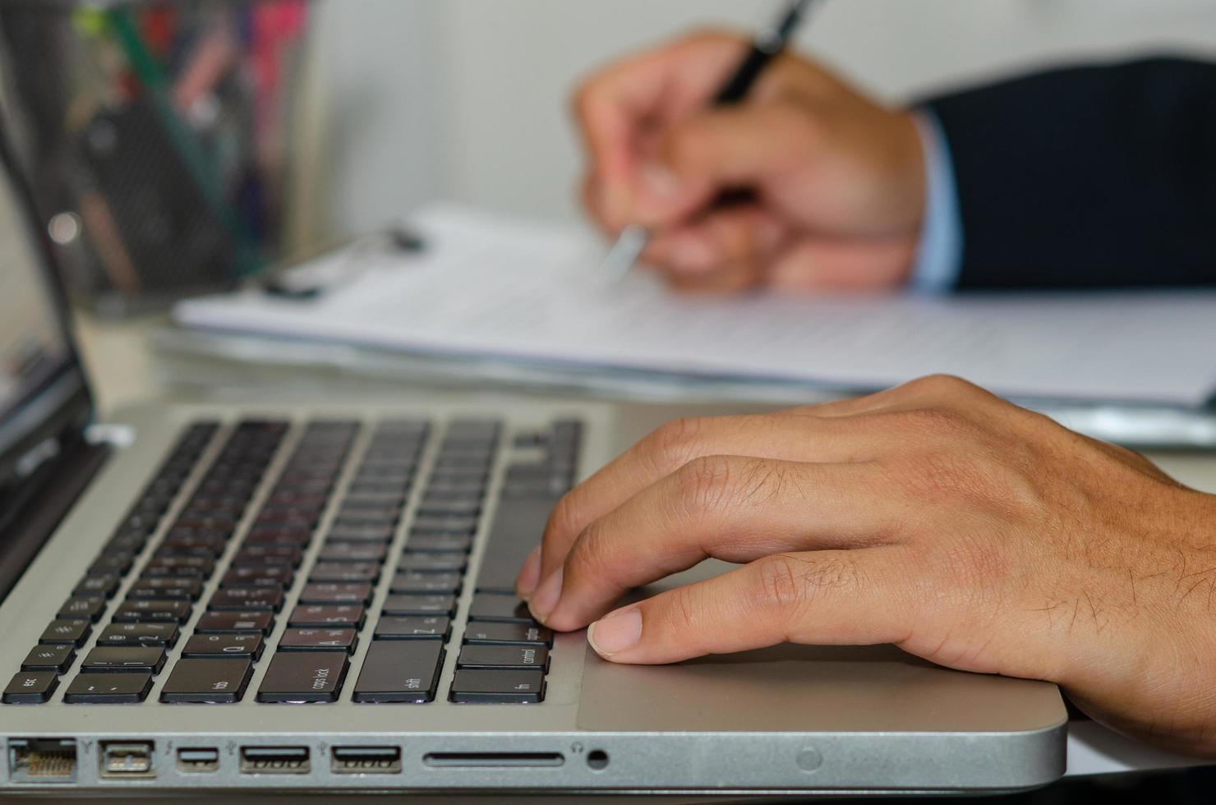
Question: What is the maximum extent of the fn key at (498,686)?
Answer: 1.7cm

Question: Where along the depth axis is the fn key at (498,686), counting from the camera?
Answer: 34.7cm

